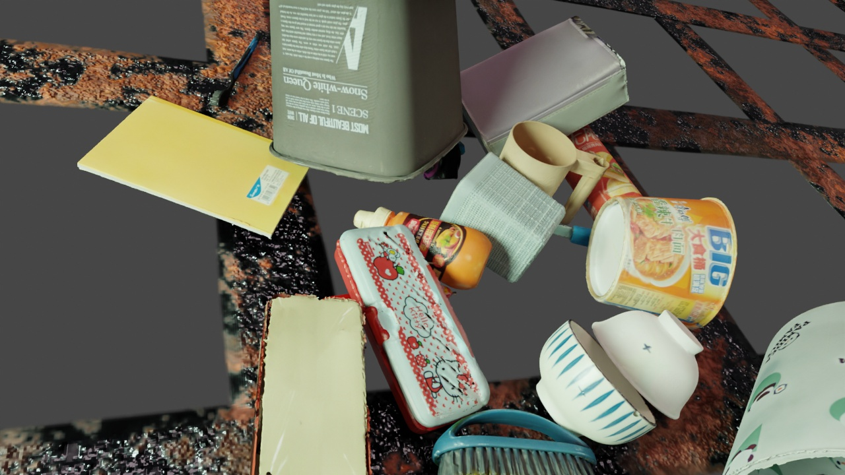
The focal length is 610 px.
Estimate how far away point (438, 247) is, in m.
0.612
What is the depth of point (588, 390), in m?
0.519
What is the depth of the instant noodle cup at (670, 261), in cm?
67.9
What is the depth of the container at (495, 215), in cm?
68.4
